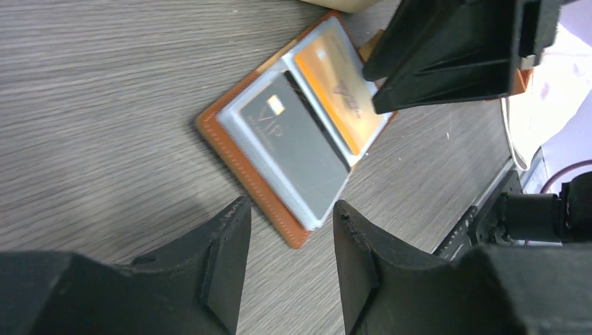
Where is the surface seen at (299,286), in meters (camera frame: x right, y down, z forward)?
(0.003, 0.076, 0.197)

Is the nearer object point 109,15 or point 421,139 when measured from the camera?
point 109,15

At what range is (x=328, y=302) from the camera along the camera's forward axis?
211mm

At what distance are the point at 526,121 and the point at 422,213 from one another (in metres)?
0.352

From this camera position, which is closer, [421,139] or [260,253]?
[260,253]

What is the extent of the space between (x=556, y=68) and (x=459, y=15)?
518 millimetres

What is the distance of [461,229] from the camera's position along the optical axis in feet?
1.154

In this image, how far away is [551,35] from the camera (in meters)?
0.162

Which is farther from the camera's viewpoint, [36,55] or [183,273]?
[36,55]

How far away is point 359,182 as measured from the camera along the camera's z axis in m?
0.245

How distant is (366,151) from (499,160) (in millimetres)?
344

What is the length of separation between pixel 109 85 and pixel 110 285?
0.418ft

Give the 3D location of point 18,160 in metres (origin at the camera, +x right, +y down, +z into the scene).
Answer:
(-0.109, -0.004, 0.117)

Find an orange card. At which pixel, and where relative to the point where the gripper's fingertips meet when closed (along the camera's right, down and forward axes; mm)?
[338, 91], offset (34, -75, 70)

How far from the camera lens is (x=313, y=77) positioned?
8.03 inches

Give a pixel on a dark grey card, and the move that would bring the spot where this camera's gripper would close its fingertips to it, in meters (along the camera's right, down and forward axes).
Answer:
(293, 143), offset (0.001, -0.034, 0.036)

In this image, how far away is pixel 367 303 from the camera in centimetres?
7.6

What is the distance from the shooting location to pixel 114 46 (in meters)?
0.142

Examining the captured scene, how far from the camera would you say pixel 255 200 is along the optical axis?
0.176 metres
